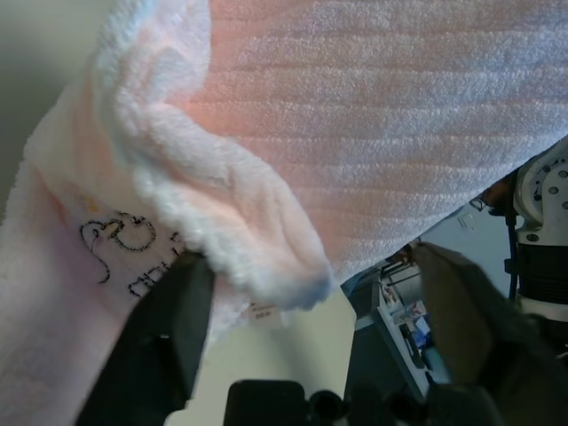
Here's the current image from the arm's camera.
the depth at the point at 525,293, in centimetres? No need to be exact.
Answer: ~25 centimetres
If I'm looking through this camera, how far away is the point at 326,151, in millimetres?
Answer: ~138 millimetres
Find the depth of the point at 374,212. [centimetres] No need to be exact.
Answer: ~15 centimetres
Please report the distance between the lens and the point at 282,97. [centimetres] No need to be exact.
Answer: ~13 centimetres
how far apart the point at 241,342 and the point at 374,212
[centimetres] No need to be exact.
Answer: ~19 centimetres
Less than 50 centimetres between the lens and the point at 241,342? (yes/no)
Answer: yes
